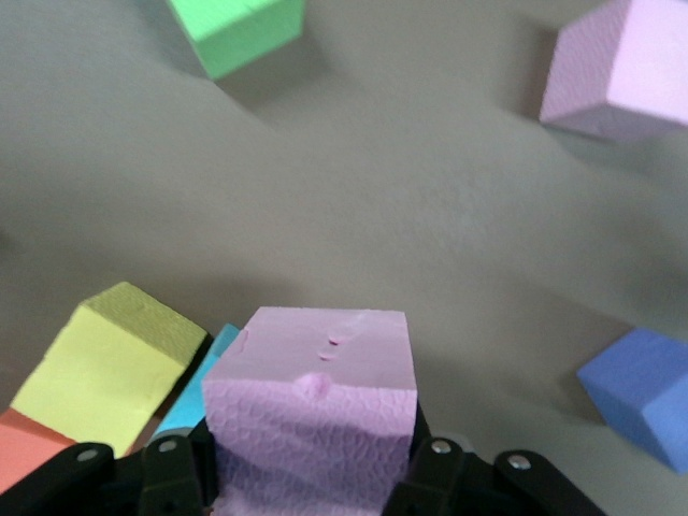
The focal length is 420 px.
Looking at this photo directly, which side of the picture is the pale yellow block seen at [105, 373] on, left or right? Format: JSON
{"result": "left"}

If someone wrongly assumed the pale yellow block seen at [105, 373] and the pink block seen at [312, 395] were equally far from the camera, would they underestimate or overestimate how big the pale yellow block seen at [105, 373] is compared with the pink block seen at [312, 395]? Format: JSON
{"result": "underestimate"}

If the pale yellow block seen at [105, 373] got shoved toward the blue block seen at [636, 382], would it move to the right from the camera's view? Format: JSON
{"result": "yes"}

